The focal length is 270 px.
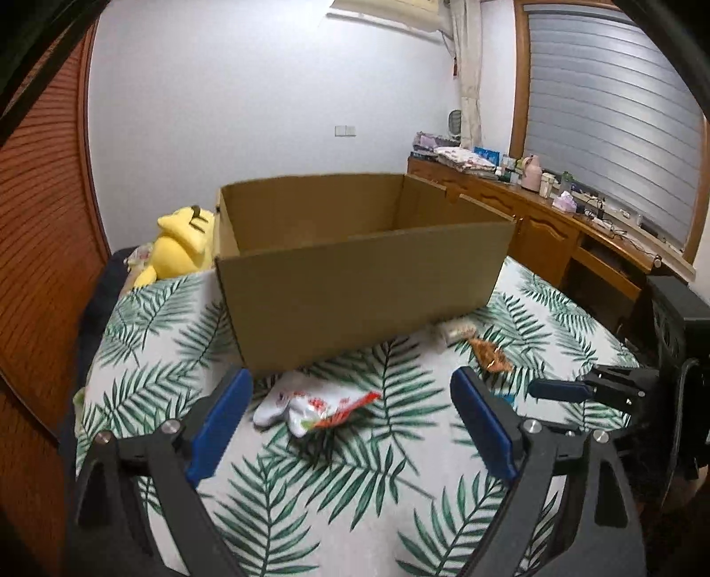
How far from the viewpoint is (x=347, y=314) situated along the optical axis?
227 millimetres

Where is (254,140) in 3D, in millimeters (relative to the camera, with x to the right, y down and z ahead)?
(-687, -1079, 1598)

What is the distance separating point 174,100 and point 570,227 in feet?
8.139

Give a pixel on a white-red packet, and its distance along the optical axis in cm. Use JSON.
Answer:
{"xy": [311, 406], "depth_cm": 18.8}

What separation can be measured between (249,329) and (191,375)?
0.321 ft

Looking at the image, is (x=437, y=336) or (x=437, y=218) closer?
(x=437, y=336)

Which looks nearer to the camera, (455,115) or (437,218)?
(437,218)

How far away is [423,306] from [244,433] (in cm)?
20.4

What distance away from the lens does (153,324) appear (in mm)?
271

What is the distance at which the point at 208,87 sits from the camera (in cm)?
122.1

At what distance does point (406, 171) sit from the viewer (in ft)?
7.296

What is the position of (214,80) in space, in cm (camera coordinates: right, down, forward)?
(-91.7, -142.6, 121.2)

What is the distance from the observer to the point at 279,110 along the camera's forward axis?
1.543 metres

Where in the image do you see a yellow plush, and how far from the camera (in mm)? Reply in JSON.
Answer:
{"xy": [182, 242], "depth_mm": 721}

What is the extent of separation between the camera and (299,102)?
1560 mm

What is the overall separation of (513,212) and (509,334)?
4.586 feet

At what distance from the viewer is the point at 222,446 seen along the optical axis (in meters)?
0.078

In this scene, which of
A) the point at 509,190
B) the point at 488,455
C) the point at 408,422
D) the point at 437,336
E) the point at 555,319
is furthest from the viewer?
the point at 509,190

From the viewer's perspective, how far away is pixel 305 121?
5.471 feet
